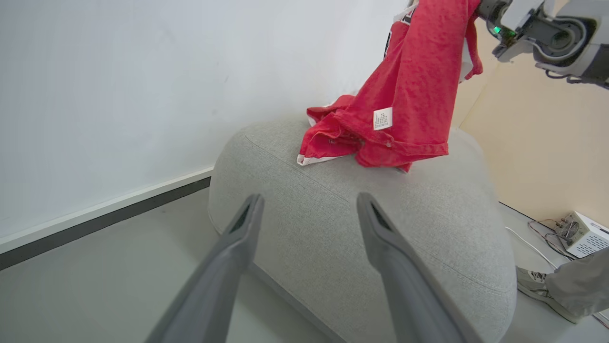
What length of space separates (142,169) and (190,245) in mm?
207

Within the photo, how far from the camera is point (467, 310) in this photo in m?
0.274

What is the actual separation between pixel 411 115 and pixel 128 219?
25.37 inches

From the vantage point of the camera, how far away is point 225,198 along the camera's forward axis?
44.0 centimetres

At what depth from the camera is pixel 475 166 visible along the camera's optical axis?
553mm

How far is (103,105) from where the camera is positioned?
1.319ft

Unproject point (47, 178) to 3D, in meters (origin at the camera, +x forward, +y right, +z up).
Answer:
(0.383, -0.442, -0.023)

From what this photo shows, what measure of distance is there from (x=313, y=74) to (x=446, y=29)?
0.683 meters

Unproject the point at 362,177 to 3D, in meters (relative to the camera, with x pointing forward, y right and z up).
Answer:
(0.370, 0.095, -0.019)

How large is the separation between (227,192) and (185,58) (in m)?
0.298

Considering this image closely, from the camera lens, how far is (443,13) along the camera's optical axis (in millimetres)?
263

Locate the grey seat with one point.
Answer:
(357,238)

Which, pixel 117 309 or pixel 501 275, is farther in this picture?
pixel 117 309

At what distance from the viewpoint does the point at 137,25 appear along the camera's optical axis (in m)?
0.384

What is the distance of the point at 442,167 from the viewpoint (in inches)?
18.20

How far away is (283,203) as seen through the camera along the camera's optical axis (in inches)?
14.57

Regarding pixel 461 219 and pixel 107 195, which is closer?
pixel 461 219

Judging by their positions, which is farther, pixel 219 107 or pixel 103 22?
pixel 219 107
